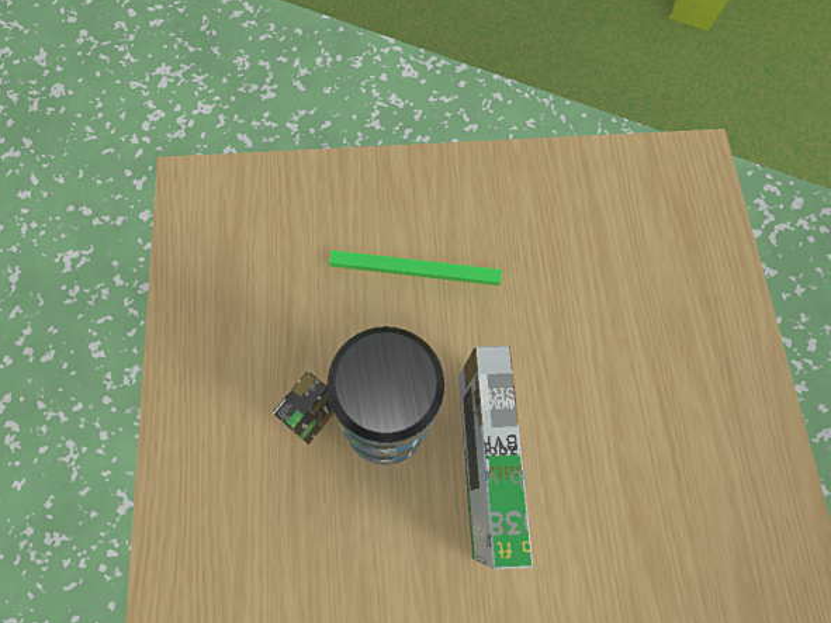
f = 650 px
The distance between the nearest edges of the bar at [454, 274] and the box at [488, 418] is 6.4 cm.
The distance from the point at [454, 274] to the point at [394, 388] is 16.8 cm.
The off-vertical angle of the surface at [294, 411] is 89 degrees.
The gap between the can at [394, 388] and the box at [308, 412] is 0.5 cm.
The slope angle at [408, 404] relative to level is 0 degrees.
